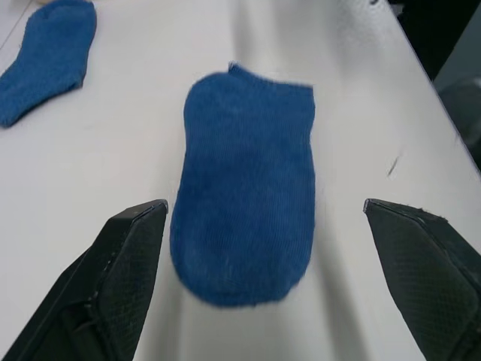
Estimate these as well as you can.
the blue fabric at pixel (243, 223) grasp width (inches):
3.0
